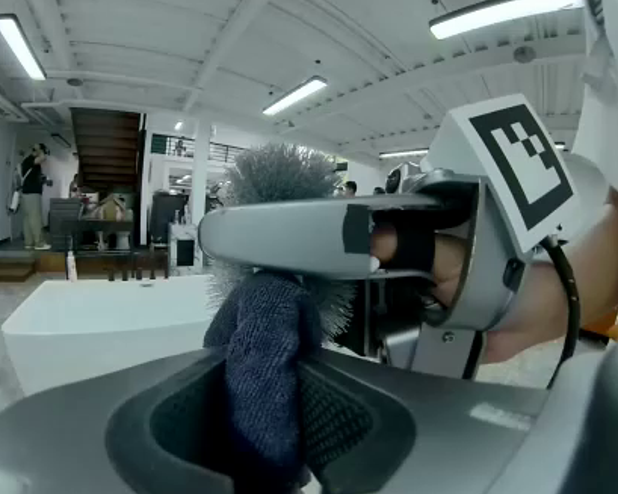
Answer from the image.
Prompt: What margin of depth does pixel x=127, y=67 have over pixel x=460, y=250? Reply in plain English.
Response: By about 150.3 cm.

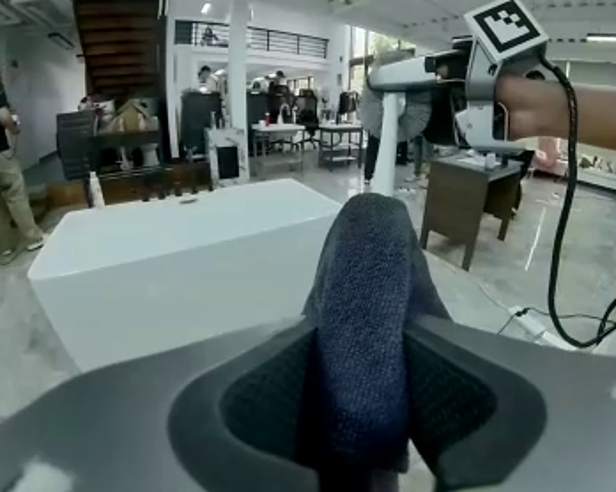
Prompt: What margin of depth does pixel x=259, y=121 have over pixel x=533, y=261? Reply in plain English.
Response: By about 193.0 cm.

